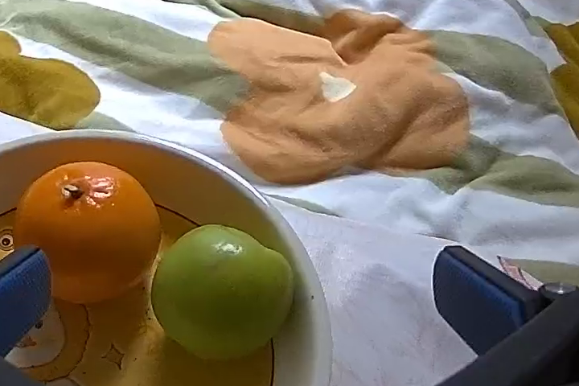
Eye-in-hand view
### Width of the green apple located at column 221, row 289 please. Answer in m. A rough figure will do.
Around 0.05 m, I'd say.

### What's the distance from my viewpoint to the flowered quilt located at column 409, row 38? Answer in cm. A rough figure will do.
Somewhere near 66 cm.

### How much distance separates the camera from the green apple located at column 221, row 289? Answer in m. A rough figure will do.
Close to 0.21 m.

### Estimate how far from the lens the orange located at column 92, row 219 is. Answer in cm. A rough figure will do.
About 23 cm.

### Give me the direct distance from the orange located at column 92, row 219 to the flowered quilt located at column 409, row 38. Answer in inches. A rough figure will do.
That's roughly 20 in.

